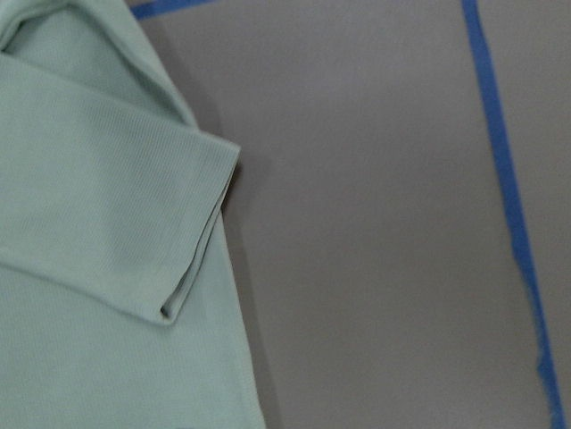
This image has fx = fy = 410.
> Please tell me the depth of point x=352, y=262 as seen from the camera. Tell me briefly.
It's roughly 9.7 inches from the lens.
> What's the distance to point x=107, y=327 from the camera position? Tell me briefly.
I'd say 10.3 inches.
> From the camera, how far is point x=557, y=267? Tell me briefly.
About 9.1 inches.
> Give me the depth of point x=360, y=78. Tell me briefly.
Maybe 9.7 inches.
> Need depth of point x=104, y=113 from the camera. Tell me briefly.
That's 10.3 inches.
